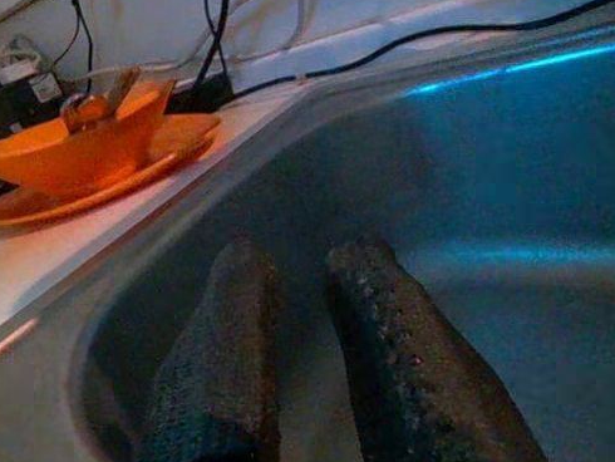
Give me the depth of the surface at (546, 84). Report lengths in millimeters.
348
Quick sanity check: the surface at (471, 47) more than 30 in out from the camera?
nope
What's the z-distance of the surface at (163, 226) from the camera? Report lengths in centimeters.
31
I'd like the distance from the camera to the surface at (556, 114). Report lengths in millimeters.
353
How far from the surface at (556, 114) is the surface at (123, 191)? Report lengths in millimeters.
324
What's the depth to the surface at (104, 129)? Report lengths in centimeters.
36
